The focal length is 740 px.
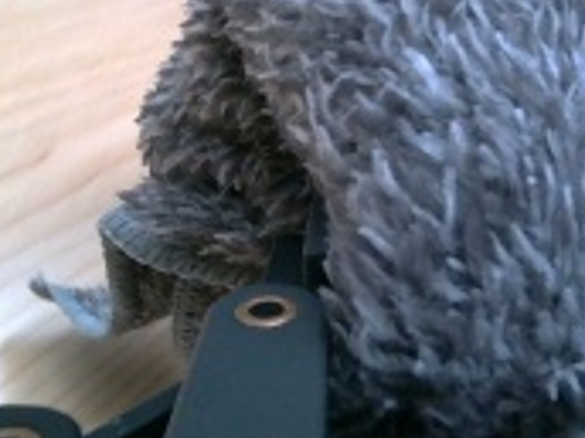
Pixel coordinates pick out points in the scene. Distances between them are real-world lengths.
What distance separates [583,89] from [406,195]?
2.3 centimetres

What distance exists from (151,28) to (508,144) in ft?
0.98

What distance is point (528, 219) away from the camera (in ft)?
0.24

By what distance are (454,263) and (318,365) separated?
0.02m

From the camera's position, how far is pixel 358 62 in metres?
0.08

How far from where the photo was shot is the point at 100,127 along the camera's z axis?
0.28 metres

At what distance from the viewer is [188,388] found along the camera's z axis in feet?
0.22

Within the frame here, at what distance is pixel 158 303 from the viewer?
18.2 cm

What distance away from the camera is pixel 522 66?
7.8 centimetres

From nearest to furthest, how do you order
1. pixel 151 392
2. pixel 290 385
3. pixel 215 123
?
1. pixel 290 385
2. pixel 215 123
3. pixel 151 392

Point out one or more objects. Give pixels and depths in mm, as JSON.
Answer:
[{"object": "grey fluffy cloth", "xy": [464, 120], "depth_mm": 76}]

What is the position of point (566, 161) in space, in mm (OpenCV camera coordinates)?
(29, -6, 75)

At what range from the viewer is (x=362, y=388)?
77mm

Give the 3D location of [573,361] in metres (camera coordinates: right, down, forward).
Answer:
(0.028, 0.015, 0.073)

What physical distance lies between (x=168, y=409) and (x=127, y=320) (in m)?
0.11

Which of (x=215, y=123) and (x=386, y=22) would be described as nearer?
(x=386, y=22)

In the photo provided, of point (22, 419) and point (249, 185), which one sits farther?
point (249, 185)

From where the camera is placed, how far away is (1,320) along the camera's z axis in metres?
0.21
